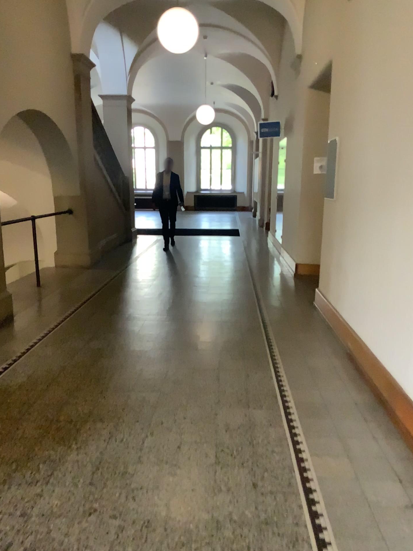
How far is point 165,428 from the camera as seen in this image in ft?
8.98

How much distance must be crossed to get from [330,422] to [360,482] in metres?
0.58

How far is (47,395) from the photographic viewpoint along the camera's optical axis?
3.14 meters

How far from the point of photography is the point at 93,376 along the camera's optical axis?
3448 millimetres

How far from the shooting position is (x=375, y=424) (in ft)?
9.23

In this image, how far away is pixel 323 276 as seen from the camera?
195 inches

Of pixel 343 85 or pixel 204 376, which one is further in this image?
pixel 343 85

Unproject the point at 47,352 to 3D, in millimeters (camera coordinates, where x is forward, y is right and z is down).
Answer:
(3935, -1354, 659)

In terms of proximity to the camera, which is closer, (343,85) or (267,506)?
(267,506)

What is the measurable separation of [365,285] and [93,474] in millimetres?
2356

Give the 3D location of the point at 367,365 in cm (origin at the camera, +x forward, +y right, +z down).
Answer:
(333, 116, 65)

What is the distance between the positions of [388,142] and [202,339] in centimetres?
230

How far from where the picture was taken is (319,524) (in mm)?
1979

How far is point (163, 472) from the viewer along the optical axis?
233cm

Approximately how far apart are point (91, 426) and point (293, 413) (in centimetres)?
124

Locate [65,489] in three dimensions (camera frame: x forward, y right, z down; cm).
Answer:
(219, -67, 101)

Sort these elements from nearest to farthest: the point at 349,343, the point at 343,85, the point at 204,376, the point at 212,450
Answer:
the point at 212,450 < the point at 204,376 < the point at 349,343 < the point at 343,85

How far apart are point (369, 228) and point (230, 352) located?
1522 mm

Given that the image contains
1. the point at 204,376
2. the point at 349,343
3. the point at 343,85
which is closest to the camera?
the point at 204,376

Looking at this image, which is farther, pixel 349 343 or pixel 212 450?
pixel 349 343

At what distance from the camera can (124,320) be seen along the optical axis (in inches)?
189

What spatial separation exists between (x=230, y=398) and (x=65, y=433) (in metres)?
1.08

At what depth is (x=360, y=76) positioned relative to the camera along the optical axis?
12.2ft
